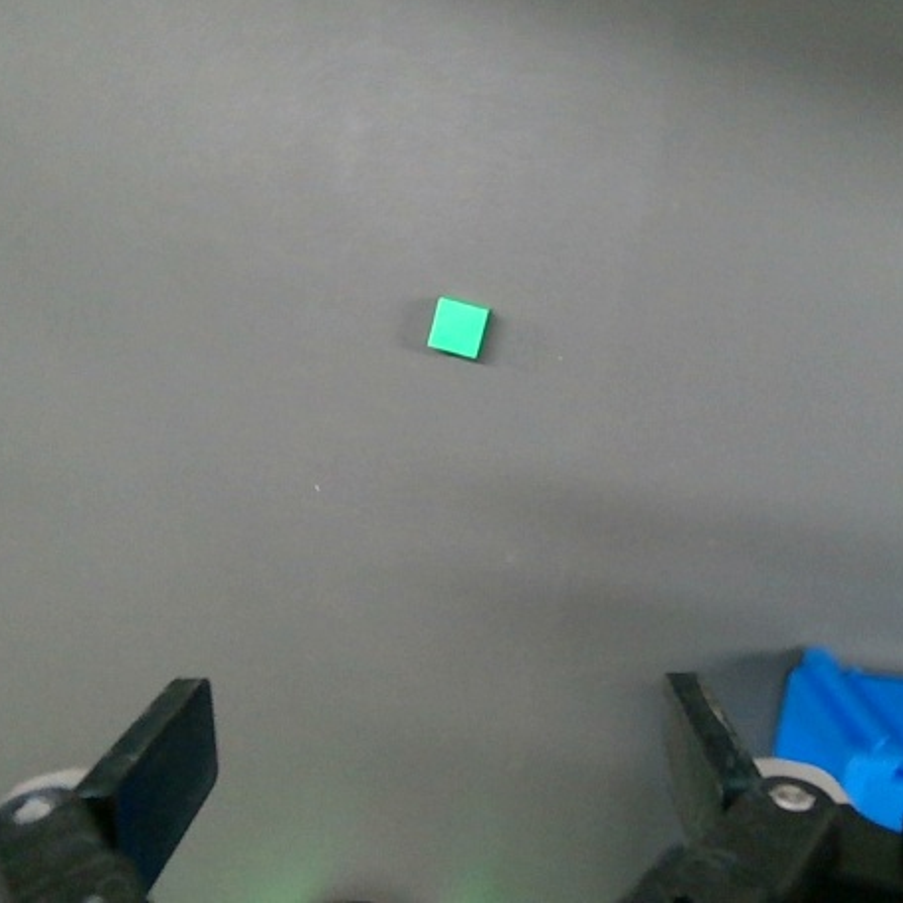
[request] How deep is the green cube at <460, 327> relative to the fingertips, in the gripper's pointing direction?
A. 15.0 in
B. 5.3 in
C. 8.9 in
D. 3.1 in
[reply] A
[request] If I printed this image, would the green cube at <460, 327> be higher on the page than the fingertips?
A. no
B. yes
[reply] B
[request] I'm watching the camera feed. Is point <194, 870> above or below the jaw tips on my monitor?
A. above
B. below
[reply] B
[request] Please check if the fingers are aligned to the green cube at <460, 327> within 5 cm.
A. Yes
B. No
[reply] B
